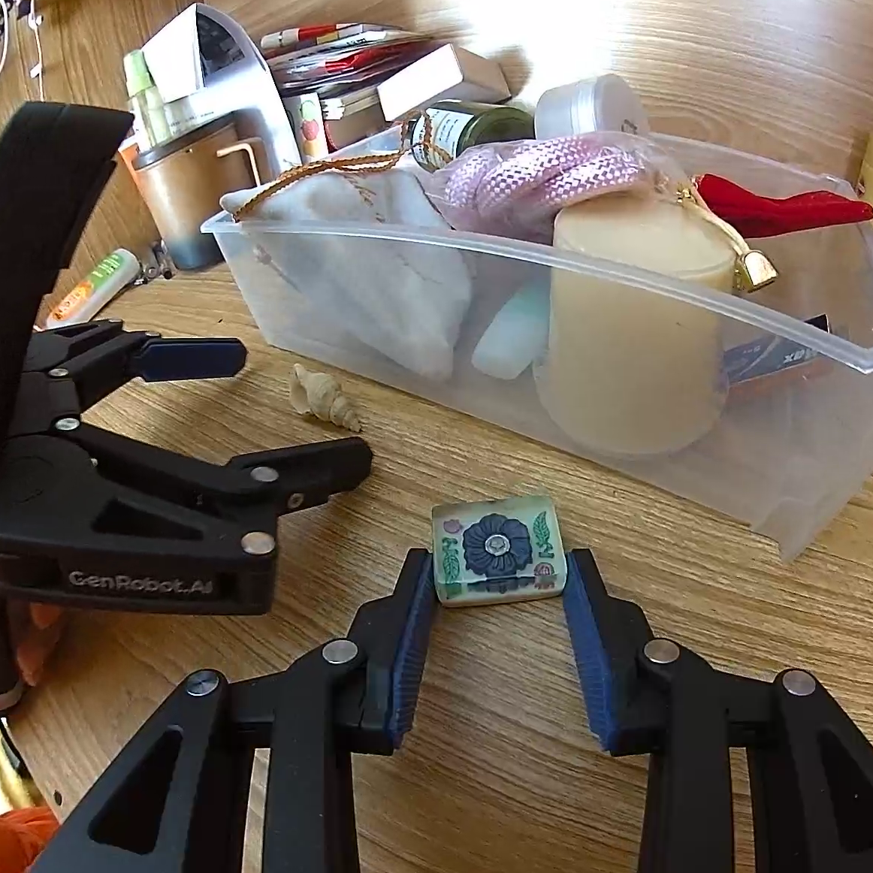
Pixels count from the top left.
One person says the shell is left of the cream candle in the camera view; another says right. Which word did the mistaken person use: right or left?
right

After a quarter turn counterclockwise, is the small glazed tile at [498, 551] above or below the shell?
above

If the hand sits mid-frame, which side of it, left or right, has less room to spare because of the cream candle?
right

